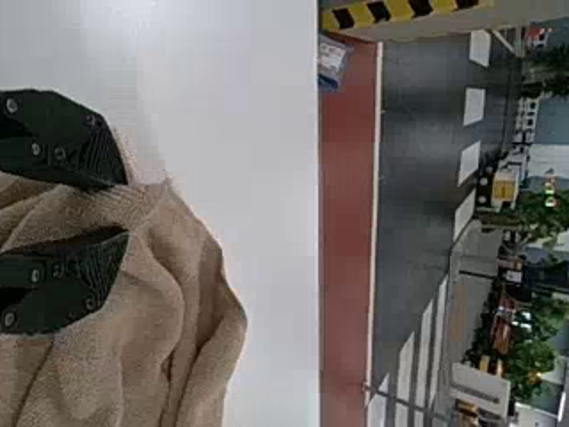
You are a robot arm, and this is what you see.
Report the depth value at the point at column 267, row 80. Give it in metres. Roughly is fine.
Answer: 0.41m, roughly.
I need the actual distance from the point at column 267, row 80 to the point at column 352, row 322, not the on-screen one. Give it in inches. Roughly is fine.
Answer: Roughly 113in.
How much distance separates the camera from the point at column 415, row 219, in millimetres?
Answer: Roughly 4269mm.
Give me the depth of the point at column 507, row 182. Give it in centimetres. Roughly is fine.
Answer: I'd estimate 816cm.
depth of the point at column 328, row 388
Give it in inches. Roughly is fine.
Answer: Estimated at 109in.
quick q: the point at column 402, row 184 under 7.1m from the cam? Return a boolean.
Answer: True
